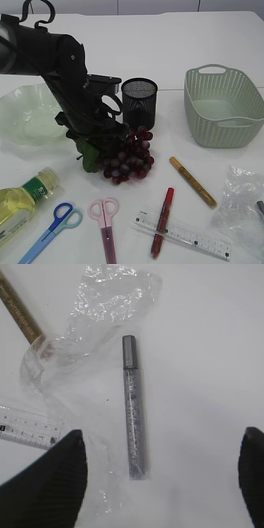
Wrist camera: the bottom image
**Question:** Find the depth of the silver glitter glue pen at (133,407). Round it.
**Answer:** 27 cm

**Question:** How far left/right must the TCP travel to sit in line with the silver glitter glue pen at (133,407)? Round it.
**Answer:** Left by 2 cm

